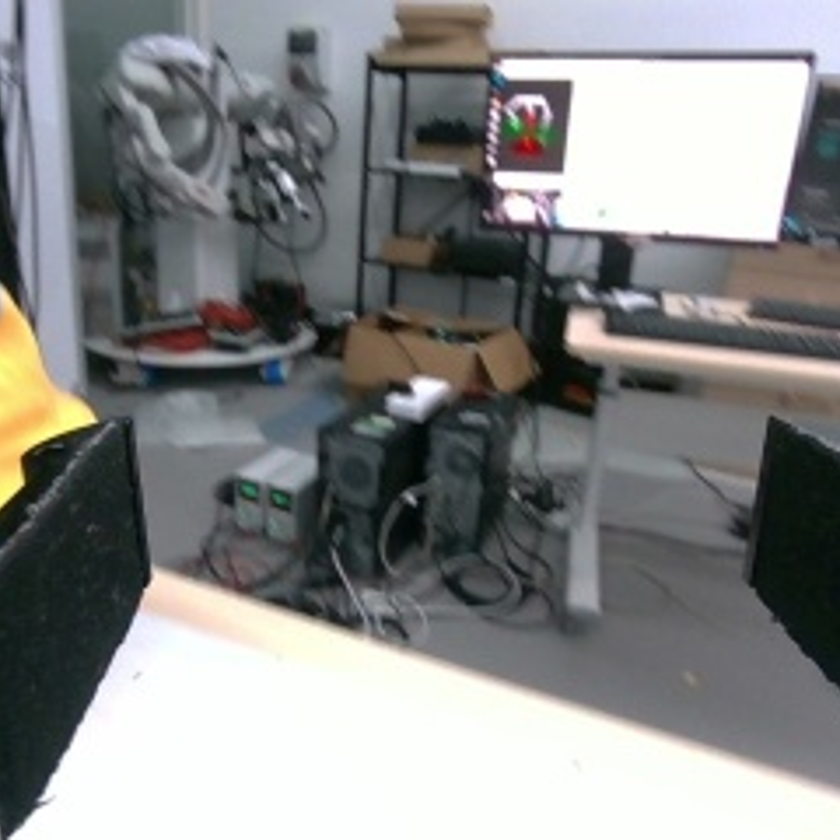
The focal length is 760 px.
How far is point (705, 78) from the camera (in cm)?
146.2
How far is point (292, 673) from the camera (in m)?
0.50
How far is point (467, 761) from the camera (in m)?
0.45
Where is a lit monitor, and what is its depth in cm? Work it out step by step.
Location: (649, 145)
Opposite edges: (488, 148), (796, 148)
Apparent size = 796 - 488 = 308 px
Actual size ~ 60.0 cm
Depth = focal length * actual size / apparent size = 760 * 60.0 / 308 = 148.1 cm
